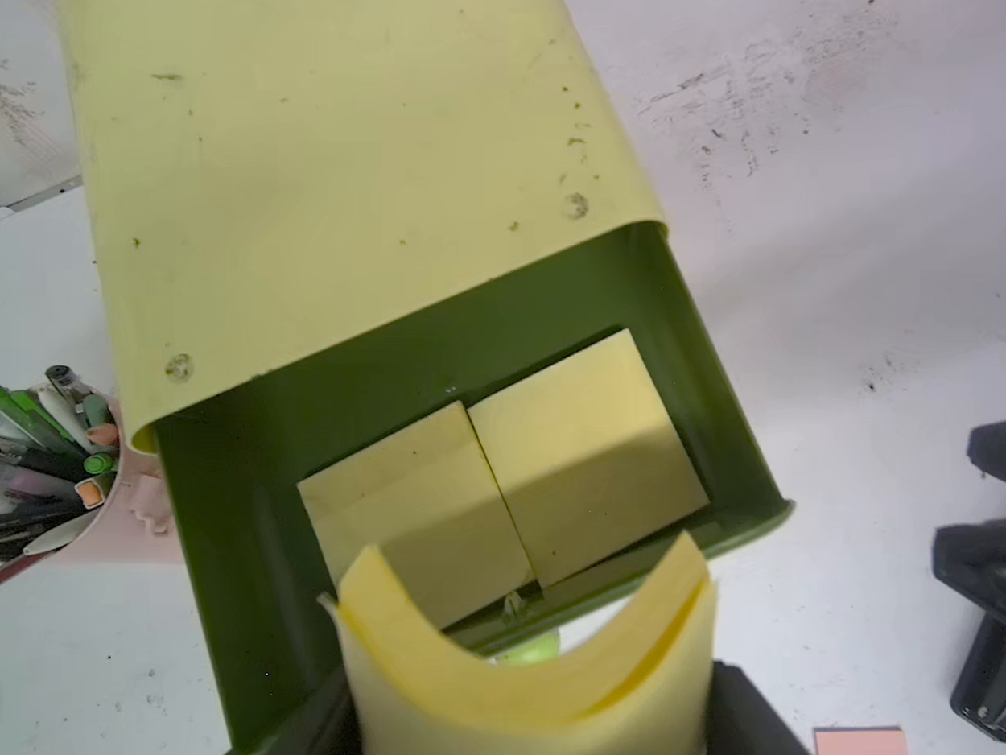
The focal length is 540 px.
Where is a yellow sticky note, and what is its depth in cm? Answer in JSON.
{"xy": [579, 441], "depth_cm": 22.5}
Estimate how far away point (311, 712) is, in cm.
7.4
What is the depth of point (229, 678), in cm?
18.2
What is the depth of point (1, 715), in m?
0.366
